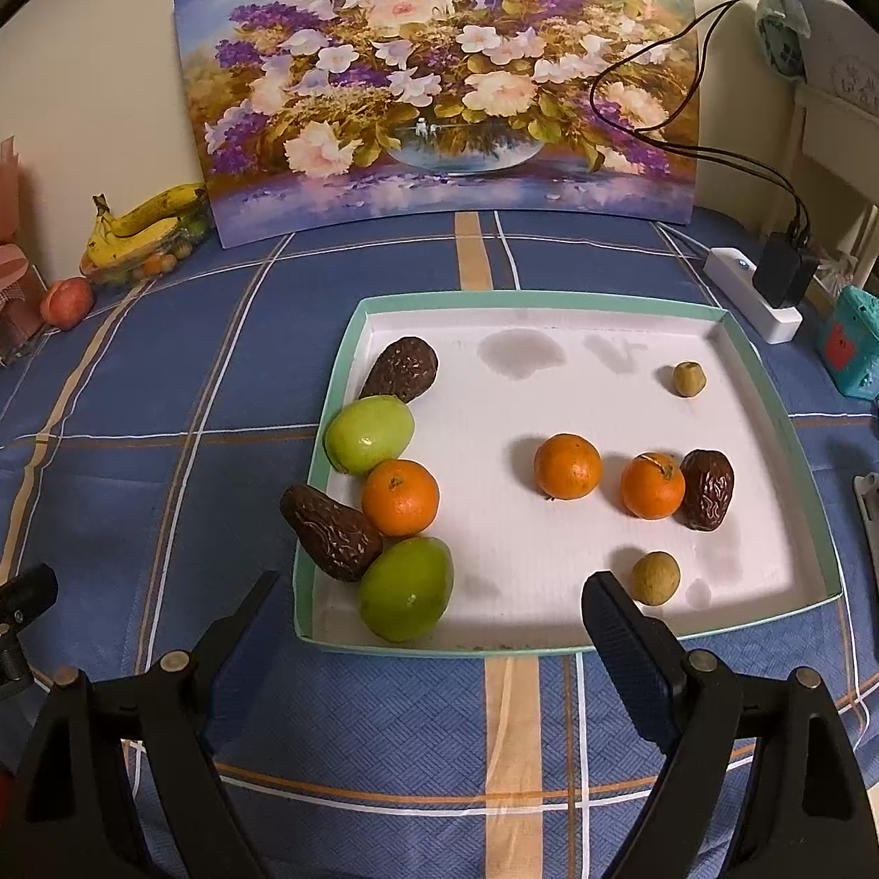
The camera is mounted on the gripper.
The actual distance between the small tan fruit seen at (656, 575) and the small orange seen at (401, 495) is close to 12.8 cm.
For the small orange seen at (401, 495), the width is 3.8 cm.
